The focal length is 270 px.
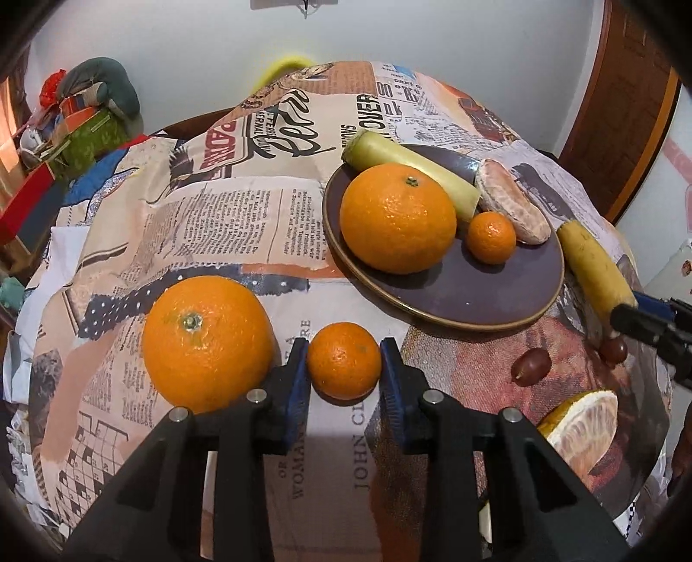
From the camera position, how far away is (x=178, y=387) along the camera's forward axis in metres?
0.08

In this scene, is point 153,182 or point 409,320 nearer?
point 409,320

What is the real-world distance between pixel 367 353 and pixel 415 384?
24mm

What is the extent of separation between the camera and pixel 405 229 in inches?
4.88

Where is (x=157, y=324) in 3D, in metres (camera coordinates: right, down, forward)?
(-0.074, 0.018, 0.084)

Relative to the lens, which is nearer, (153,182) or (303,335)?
(303,335)

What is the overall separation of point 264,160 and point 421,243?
7.19 inches

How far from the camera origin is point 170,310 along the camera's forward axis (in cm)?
8.7

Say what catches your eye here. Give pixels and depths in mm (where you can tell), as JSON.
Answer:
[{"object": "newsprint tablecloth", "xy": [241, 225], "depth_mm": 175}, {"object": "large orange", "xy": [206, 343], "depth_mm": 83}, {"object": "cut pomelo wedge", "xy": [582, 426]}, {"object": "small mandarin", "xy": [344, 366], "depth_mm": 97}]

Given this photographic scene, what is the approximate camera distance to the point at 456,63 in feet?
3.45

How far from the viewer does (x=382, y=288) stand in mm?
142

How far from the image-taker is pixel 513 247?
0.498ft

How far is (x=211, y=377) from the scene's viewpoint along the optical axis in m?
0.08

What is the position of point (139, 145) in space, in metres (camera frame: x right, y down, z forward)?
(-0.683, -0.438, 0.589)

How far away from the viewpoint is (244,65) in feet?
3.06

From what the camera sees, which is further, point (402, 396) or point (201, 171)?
point (201, 171)

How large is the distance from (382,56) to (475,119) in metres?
1.07

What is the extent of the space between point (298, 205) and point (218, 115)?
28.94 inches
